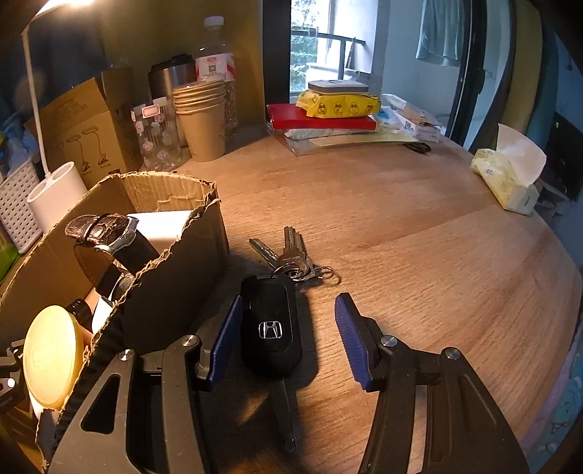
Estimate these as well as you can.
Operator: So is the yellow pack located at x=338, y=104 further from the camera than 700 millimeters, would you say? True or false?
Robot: false
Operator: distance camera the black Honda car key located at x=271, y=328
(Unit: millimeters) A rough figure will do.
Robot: 117 millimeters
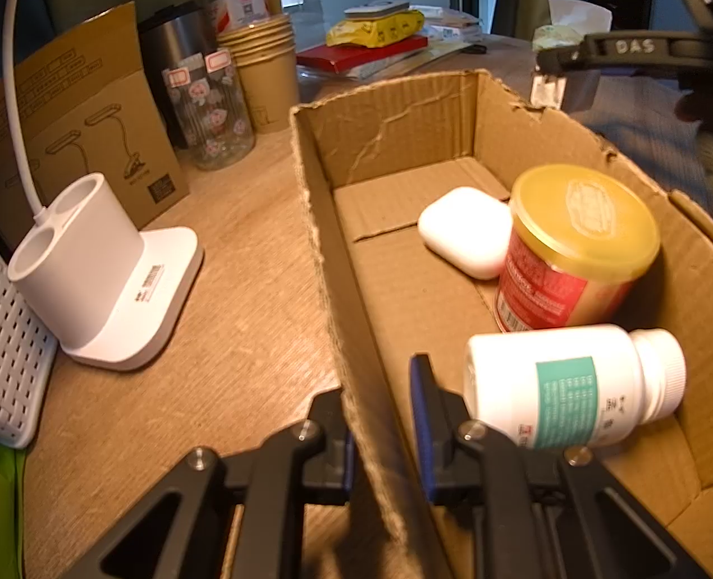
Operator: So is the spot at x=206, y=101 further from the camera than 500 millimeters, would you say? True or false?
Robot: false
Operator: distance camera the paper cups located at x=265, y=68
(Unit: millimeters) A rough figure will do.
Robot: 255 millimeters
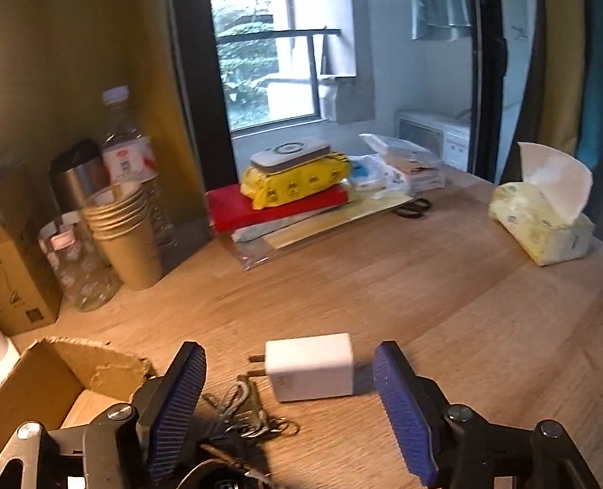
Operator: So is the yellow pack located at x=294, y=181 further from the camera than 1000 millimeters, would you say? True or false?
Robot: false
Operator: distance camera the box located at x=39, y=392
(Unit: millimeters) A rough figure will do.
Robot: 184 millimeters
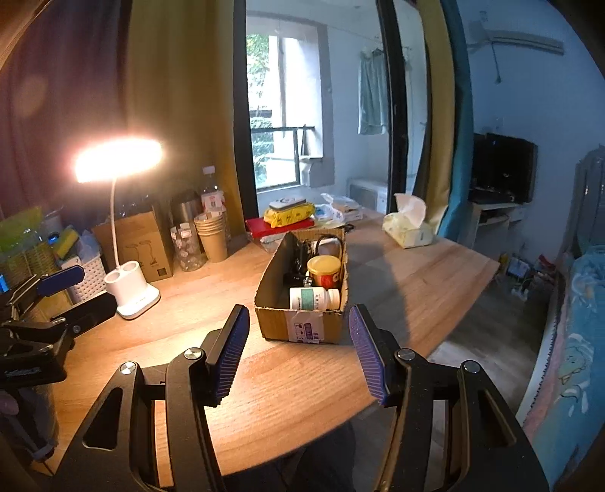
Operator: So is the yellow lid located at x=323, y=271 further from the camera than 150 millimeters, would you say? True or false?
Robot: true
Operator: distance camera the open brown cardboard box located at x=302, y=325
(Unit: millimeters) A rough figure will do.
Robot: 294 millimeters
